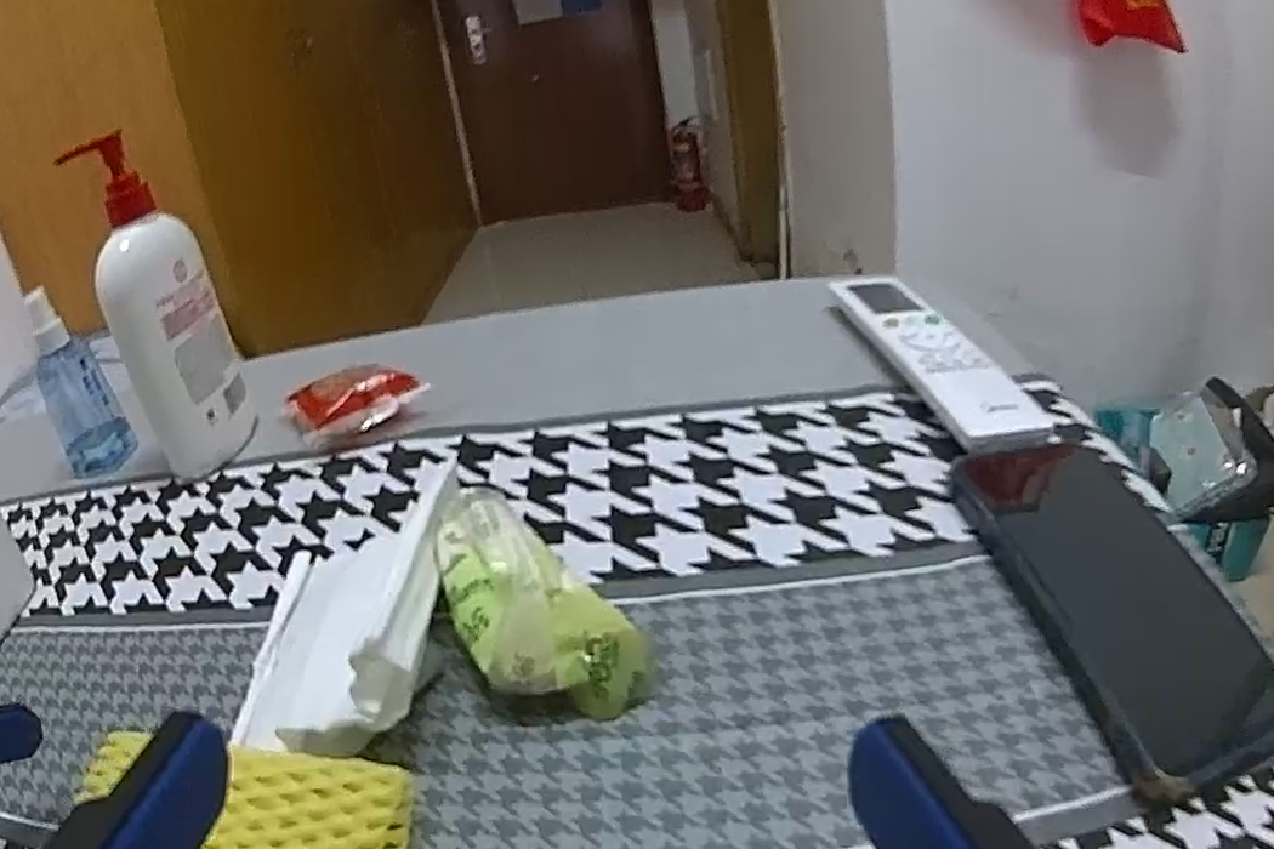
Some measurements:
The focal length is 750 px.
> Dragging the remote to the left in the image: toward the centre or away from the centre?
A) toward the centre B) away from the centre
A
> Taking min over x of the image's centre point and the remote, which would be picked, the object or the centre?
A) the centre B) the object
A
